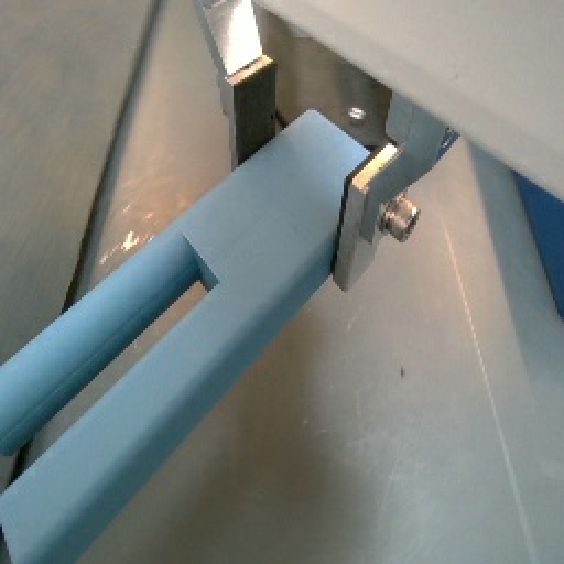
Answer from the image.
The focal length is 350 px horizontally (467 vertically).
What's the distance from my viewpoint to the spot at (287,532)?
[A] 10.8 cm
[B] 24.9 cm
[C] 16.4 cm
C
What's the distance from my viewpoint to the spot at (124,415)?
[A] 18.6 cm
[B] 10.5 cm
B
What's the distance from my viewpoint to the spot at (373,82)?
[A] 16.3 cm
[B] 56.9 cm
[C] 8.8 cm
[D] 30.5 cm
D
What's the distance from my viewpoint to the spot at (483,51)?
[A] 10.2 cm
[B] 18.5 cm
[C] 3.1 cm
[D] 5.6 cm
D
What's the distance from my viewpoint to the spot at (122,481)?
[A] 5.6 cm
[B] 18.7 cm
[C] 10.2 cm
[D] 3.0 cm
C
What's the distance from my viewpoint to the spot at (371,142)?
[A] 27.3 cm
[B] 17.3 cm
A
